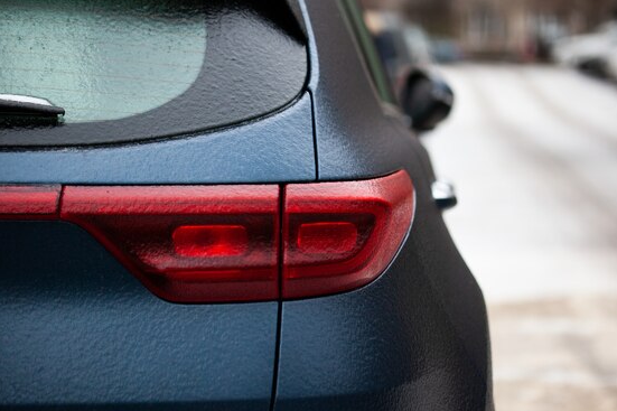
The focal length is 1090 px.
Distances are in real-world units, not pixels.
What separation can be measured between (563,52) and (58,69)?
52.1 metres

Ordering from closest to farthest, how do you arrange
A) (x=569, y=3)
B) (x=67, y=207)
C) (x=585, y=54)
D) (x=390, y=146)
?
(x=67, y=207) < (x=390, y=146) < (x=585, y=54) < (x=569, y=3)

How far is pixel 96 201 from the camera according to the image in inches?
62.1

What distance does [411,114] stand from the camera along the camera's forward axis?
131 inches

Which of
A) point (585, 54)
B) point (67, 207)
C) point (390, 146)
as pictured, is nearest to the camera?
point (67, 207)

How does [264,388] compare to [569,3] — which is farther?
[569,3]

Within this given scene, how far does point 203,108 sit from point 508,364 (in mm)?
3368

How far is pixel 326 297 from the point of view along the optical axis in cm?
162

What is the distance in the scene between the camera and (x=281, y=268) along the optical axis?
1616mm

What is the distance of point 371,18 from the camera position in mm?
13995

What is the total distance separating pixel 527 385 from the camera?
14.6ft

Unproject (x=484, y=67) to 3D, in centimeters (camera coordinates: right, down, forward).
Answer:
(840, -658, 5239)

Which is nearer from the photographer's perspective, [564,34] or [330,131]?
[330,131]

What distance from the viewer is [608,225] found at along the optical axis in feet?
29.3

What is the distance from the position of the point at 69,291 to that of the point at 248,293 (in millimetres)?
258

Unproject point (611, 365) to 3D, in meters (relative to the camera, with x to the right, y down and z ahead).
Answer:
(1.31, 0.69, 4.75)

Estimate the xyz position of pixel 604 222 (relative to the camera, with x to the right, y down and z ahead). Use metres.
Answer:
(2.46, 0.14, 9.12)

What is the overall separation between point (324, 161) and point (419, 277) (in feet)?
0.85

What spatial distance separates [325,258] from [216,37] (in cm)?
41

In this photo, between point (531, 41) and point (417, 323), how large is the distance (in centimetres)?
6558

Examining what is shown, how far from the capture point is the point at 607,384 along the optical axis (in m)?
4.44

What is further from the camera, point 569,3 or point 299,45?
point 569,3

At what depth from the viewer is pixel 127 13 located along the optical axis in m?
1.77
